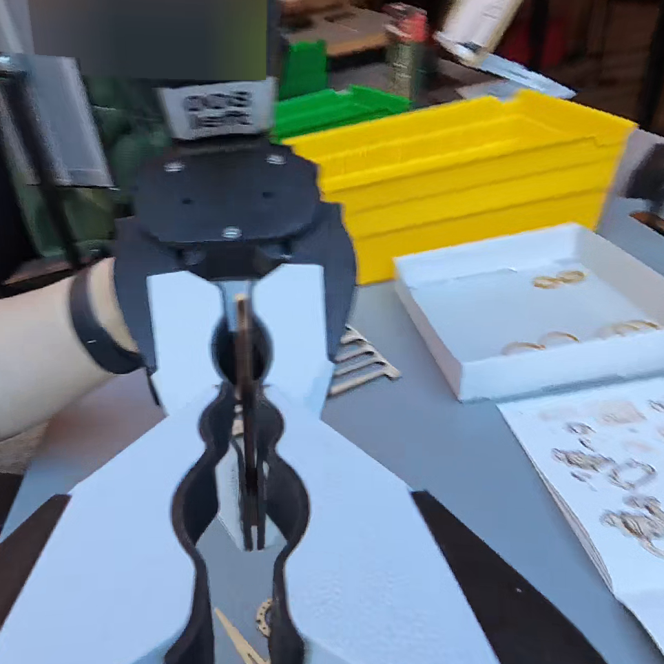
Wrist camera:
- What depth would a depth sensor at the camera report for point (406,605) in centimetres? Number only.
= 7.2
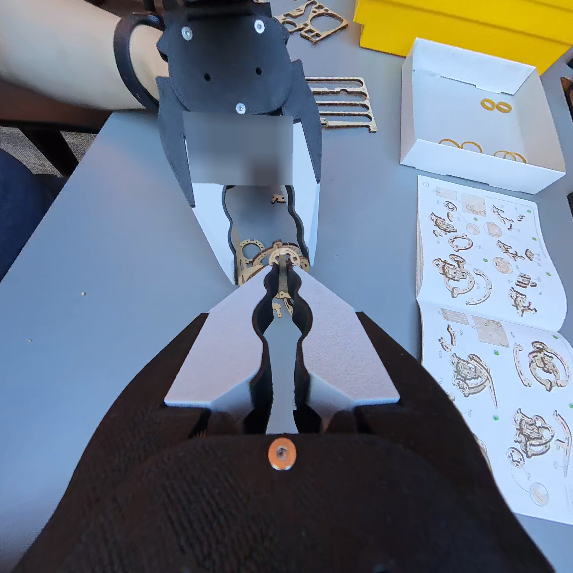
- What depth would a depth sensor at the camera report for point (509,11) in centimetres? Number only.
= 29.0
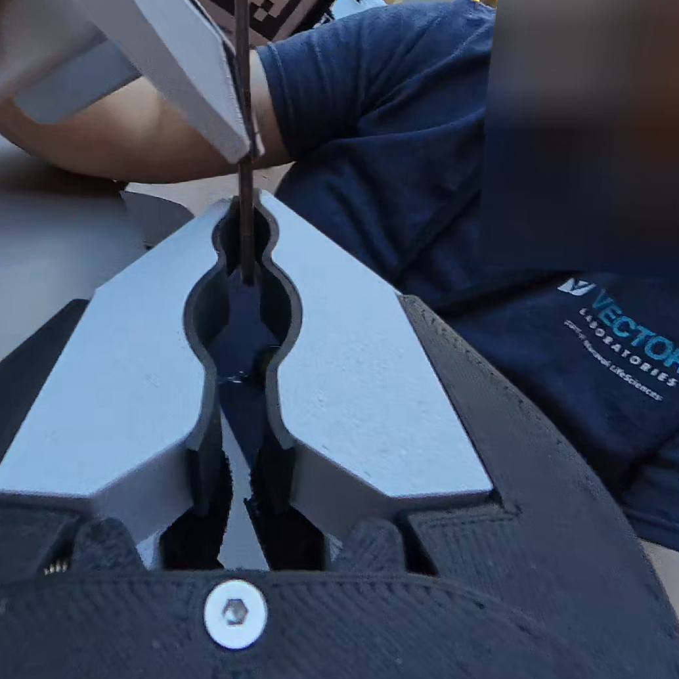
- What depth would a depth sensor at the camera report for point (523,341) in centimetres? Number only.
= 38.4
